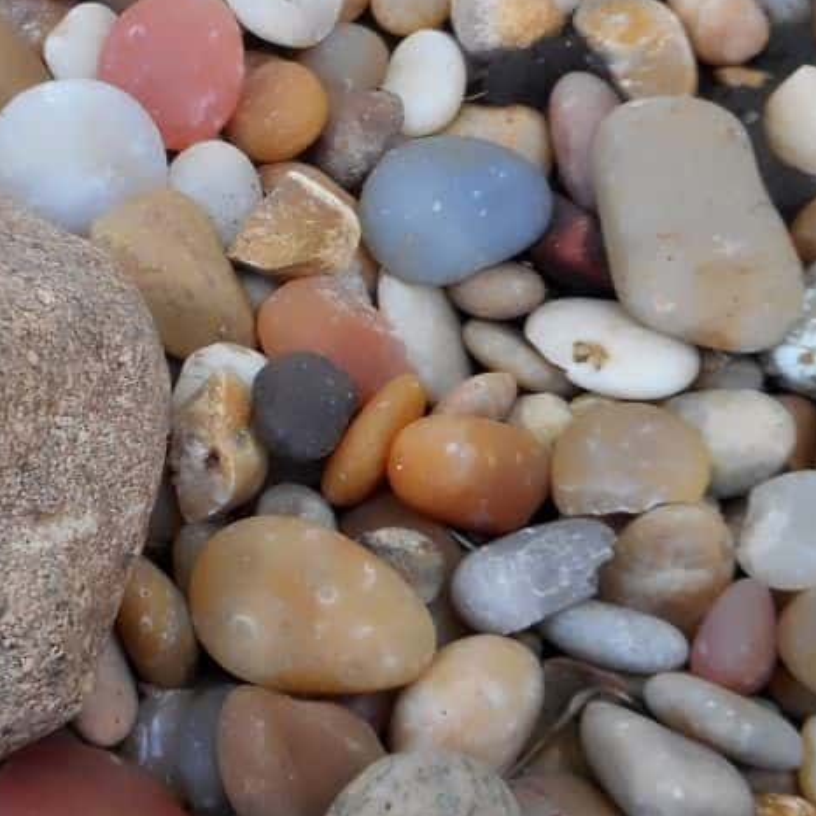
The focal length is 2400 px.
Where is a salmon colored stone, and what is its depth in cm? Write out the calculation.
Location: (307, 610)
Edges: (195, 571), (435, 652)
Span in pixels = sqrt((435 - 195)^2 + (652 - 571)^2) = 253 px
Real span ≈ 5.1 cm
Depth = focal length * real span / span in pixels = 2400 * 5.1 / 253 = 48.4 cm
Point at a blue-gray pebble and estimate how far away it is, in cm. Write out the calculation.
Location: (450, 209)
Edges: (363, 223), (550, 191)
Span in pixels = sqrt((550 - 363)^2 + (223 - 191)^2) = 190 px
Real span ≈ 4.3 cm
Depth = focal length * real span / span in pixels = 2400 * 4.3 / 190 = 54.3 cm
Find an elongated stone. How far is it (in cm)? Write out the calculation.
Location: (692, 226)
Edges: (633, 104), (755, 349)
Span in pixels = sqrt((755 - 633)^2 + (349 - 104)^2) = 274 px
Real span ≈ 6.2 cm
Depth = focal length * real span / span in pixels = 2400 * 6.2 / 274 = 54.3 cm
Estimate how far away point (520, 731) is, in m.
0.48
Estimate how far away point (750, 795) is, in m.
0.48
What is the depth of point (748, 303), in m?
0.53
